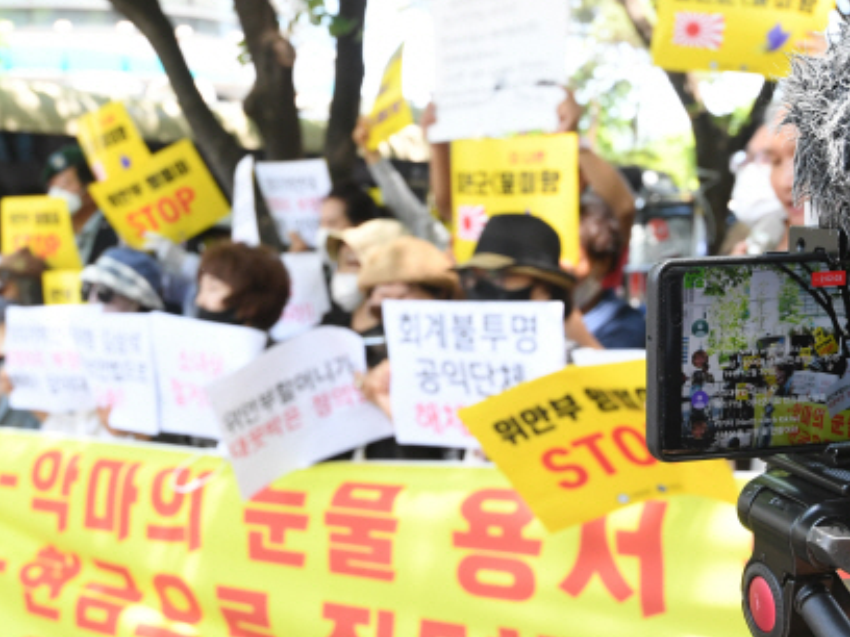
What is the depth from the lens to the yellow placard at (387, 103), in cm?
373.9
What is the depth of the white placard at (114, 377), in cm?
320.5
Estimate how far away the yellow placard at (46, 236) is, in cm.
420.3
